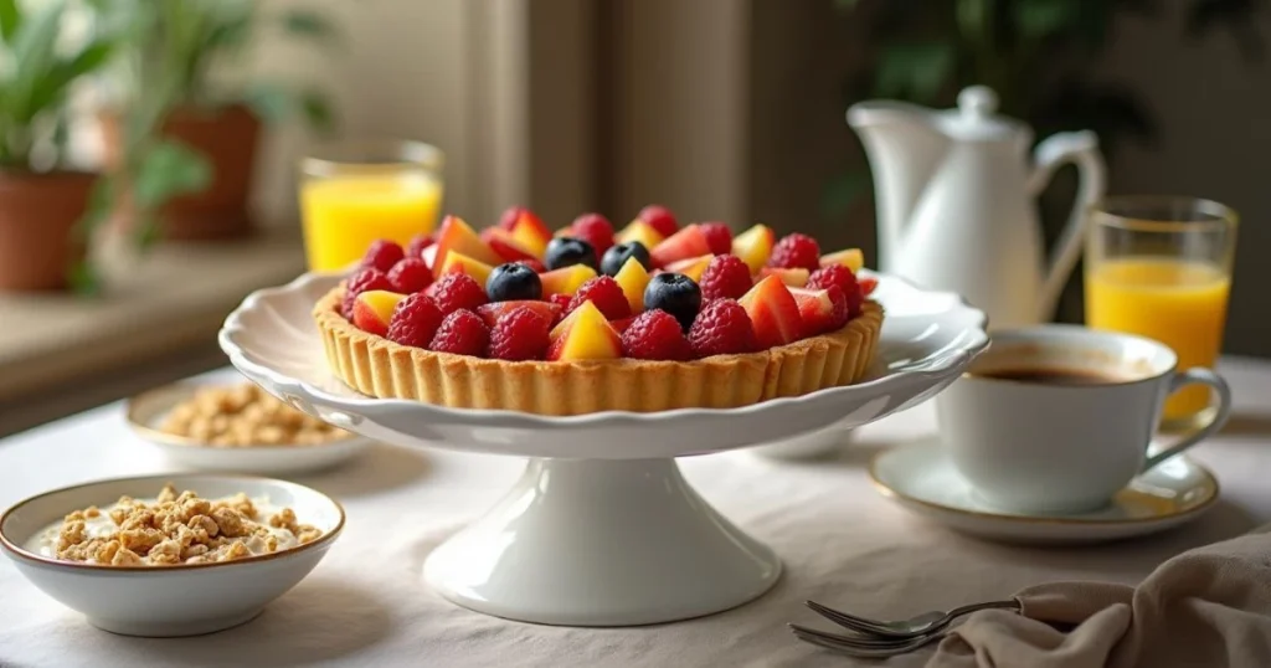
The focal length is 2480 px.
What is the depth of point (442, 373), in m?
0.99
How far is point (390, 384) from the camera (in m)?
1.02
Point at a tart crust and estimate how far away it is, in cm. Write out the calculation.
Position in the image: (595, 376)
Edge pixels: (332, 369), (865, 373)
Apparent size = √((865 − 332)² + (373 − 369)²) = 533 px
Real size ≈ 21.4 cm
Distance from the camera = focal length × real size / apparent size = 2480 × 21.4 / 533 = 99.6 cm
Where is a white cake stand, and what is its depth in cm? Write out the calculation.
Position in the image: (600, 466)
Edge pixels: (251, 376), (956, 376)
Apparent size = 956 − 251 = 705 px
Real size ≈ 29.0 cm
Distance from the camera = focal length × real size / apparent size = 2480 × 29.0 / 705 = 102.0 cm
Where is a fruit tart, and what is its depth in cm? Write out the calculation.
Position in the image: (600, 317)
Edge pixels: (314, 317), (883, 313)
Apparent size = √((883 − 314)² + (317 − 313)²) = 569 px
Real size ≈ 23.6 cm
Distance from the camera = focal length × real size / apparent size = 2480 × 23.6 / 569 = 102.9 cm
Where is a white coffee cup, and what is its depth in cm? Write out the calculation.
Position in the image: (1063, 416)
Edge pixels: (943, 442), (1225, 383)
Apparent size = √((1225 − 943)² + (442 − 383)²) = 288 px
Real size ≈ 12.6 cm
Distance from the camera = focal length × real size / apparent size = 2480 × 12.6 / 288 = 108.5 cm
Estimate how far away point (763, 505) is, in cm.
113.7
